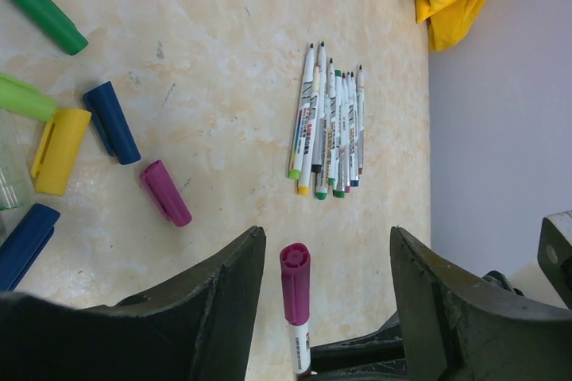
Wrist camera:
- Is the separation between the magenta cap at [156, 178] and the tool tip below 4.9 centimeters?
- Nope
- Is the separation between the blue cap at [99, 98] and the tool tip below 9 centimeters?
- Nope
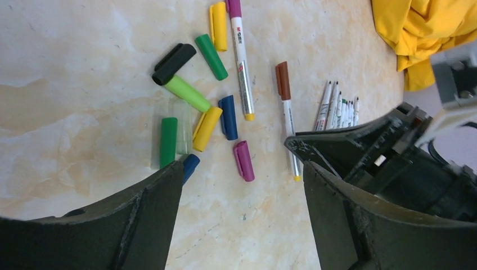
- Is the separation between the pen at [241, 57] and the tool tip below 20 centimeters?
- Yep
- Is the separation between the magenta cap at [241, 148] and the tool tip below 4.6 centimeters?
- Nope
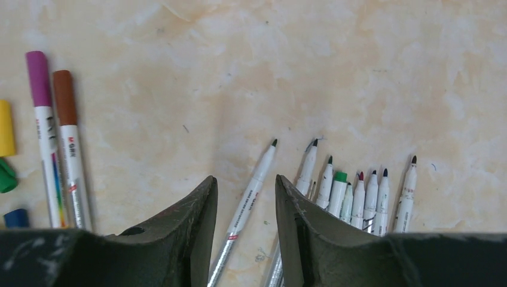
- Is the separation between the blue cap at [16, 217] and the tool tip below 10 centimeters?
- Nope
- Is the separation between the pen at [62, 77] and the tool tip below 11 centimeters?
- Nope
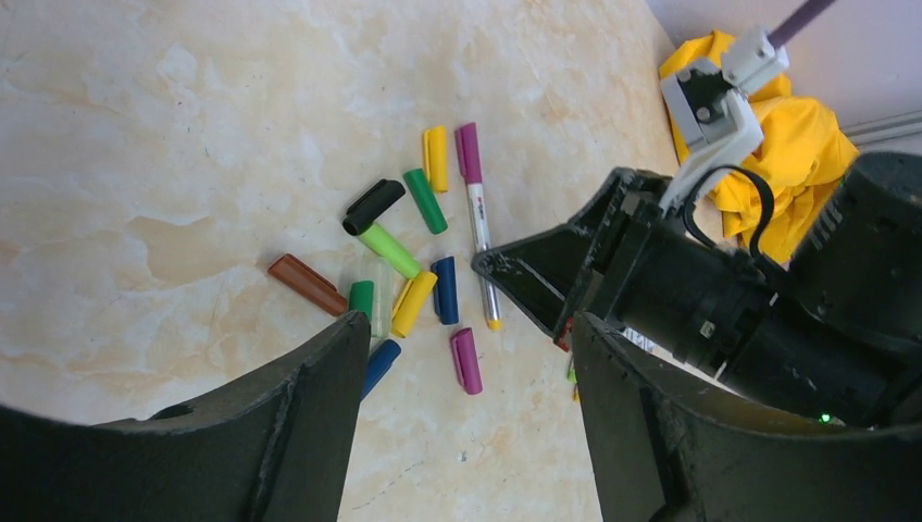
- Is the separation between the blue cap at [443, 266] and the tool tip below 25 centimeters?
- Yep
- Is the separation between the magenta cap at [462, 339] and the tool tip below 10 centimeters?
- Nope
